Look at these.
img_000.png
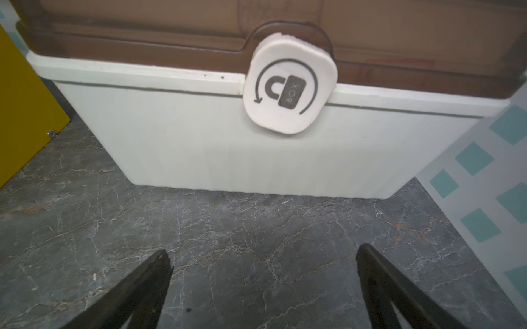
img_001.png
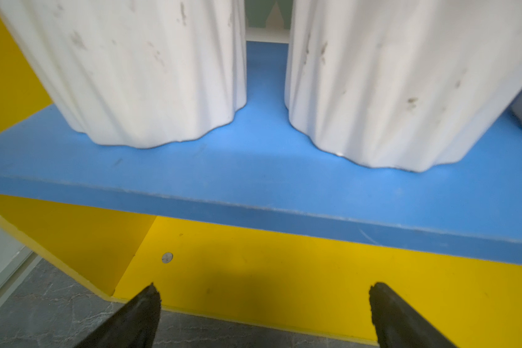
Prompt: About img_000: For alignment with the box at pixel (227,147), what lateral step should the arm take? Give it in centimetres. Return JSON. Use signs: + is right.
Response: {"right_cm": -2.8}

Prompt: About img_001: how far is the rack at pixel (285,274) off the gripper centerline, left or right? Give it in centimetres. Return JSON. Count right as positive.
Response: {"right_cm": 1.9}

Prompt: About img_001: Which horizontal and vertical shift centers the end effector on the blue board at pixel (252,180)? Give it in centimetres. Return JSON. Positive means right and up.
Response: {"right_cm": -0.4, "up_cm": 5.3}

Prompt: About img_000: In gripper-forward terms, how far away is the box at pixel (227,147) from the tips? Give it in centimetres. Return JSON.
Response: {"result_cm": 8.4}

